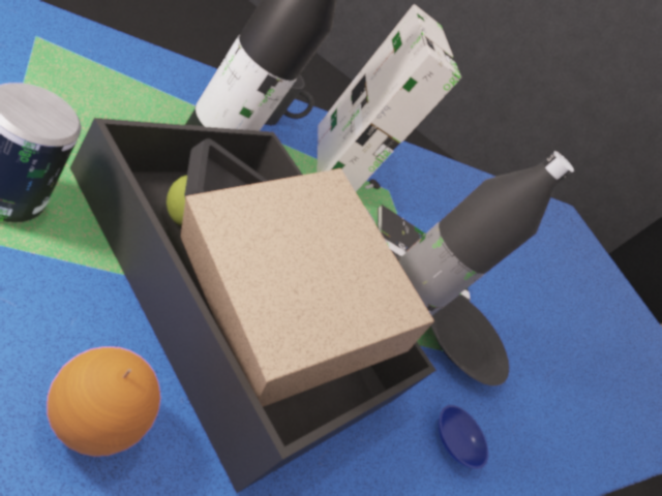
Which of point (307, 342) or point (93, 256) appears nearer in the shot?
point (307, 342)

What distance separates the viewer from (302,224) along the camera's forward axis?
0.57 metres

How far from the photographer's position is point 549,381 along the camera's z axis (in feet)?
3.17

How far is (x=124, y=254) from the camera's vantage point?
0.56m

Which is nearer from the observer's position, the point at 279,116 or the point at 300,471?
the point at 300,471

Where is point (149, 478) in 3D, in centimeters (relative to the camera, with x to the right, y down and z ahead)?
(-14.6, 18.6, 45.4)

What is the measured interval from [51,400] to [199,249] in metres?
0.20

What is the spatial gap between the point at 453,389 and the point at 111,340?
1.548 feet

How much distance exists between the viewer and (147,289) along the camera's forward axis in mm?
542

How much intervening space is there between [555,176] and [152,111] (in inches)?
20.50

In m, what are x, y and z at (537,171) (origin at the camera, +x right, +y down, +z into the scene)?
(0.233, -0.087, 0.638)

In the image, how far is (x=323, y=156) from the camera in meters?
0.94

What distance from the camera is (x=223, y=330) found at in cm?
54.1

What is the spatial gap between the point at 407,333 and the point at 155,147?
35.4 centimetres

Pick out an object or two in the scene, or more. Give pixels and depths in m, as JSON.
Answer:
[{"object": "bottle", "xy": [481, 231], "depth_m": 0.656}, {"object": "box", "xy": [387, 98], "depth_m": 0.814}, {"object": "bowl", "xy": [462, 437], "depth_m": 0.722}]

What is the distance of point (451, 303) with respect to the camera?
2.952ft

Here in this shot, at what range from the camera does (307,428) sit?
0.58 metres

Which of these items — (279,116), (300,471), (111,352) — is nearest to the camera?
(111,352)
